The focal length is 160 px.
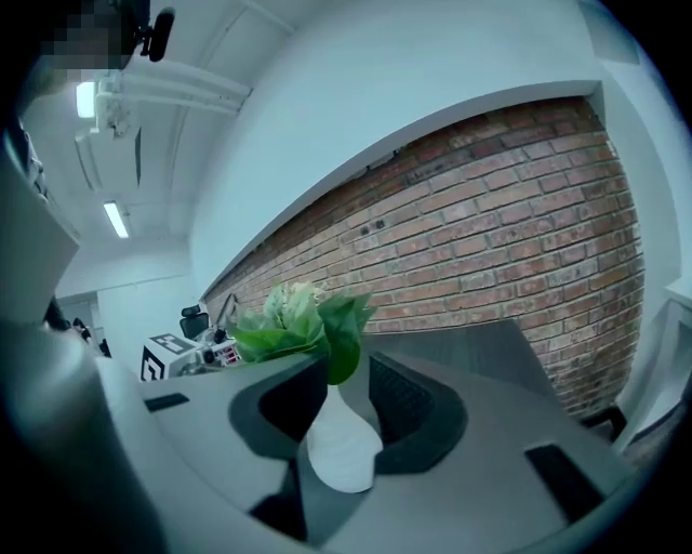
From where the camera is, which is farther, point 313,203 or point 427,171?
point 313,203

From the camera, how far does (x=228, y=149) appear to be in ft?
3.626

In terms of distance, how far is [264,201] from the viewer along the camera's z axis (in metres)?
0.822

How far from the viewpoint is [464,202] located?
442 millimetres

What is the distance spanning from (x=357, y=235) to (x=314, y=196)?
0.267 m

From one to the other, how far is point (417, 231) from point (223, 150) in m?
1.964

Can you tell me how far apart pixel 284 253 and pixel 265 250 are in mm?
248

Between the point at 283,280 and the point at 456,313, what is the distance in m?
0.970

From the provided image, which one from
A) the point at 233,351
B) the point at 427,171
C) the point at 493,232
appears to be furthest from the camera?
the point at 233,351

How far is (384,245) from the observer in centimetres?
62.4

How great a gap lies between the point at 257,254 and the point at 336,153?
989mm

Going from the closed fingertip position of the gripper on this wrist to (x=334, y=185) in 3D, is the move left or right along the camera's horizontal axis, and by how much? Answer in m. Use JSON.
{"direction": "left", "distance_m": 0.040}

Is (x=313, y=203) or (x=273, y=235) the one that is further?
(x=273, y=235)

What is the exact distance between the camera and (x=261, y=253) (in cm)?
116.2

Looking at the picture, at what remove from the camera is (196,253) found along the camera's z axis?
2.374m

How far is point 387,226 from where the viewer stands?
1.984ft

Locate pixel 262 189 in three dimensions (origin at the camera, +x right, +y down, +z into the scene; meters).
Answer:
(-0.482, -0.480, 0.826)

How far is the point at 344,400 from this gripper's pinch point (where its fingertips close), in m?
0.357

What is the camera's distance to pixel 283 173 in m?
0.704

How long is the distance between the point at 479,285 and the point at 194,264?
13.931ft

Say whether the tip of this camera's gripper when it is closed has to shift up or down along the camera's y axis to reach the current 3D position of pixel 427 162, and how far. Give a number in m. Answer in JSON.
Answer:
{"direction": "up", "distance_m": 0.443}

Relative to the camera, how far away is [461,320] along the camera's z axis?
19.58 inches

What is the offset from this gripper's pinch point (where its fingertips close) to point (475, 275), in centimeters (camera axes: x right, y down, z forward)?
(43.6, -4.4, 35.0)

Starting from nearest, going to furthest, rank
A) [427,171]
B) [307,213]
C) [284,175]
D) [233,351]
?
[427,171] < [284,175] < [307,213] < [233,351]

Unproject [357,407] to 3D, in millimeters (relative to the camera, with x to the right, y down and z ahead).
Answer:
(27, 310, 312)

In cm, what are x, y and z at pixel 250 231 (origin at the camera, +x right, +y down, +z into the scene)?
(-61.9, -27.1, 95.7)

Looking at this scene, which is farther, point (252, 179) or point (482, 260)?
point (252, 179)
